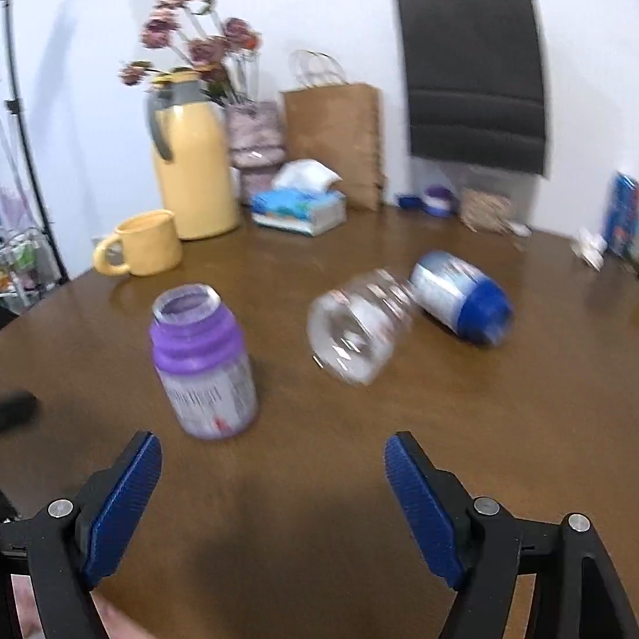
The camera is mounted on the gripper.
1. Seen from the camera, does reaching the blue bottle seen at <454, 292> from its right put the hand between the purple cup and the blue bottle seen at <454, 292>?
No.
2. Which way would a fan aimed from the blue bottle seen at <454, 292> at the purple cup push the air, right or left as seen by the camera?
Left.
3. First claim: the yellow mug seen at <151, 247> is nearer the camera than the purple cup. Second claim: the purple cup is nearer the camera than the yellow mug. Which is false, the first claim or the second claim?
The first claim.
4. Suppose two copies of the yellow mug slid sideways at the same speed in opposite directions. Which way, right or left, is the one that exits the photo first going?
Left.
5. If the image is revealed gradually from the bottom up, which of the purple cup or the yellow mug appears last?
The yellow mug.
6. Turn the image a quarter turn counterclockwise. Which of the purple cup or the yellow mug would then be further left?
The yellow mug.
